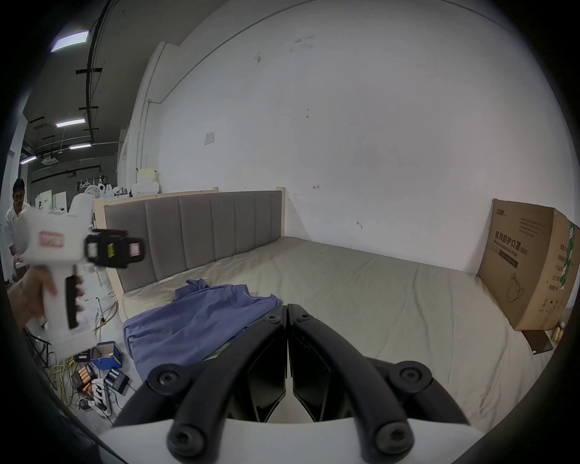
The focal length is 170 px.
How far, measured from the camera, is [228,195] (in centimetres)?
82.4

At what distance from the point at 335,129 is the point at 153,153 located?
341.9cm

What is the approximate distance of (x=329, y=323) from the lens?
0.467 m

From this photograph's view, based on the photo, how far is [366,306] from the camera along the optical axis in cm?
54.3

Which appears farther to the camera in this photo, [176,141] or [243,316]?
[176,141]

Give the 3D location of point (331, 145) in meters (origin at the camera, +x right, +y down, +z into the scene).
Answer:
(0.292, -0.611, 1.081)

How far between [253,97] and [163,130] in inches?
86.46

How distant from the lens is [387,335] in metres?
0.392

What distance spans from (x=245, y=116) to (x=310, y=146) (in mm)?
803

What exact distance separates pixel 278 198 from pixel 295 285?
643mm

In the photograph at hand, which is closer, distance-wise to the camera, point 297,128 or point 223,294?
point 223,294

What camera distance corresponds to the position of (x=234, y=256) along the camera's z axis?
93.7 centimetres

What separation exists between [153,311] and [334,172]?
1225 mm

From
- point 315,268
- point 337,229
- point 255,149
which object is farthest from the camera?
point 255,149

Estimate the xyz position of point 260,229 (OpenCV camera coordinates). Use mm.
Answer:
(-182, -19, 1041)

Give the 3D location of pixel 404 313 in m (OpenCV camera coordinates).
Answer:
(0.408, 0.286, 0.478)

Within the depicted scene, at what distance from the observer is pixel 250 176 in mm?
1516

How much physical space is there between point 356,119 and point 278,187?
2.657 feet

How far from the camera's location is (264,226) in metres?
1.074

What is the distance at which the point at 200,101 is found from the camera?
64.69 inches

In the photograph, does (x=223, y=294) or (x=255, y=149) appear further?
(x=255, y=149)

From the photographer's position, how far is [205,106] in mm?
1617

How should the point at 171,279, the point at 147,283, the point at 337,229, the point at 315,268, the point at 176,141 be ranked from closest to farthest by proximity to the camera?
the point at 147,283, the point at 171,279, the point at 315,268, the point at 337,229, the point at 176,141
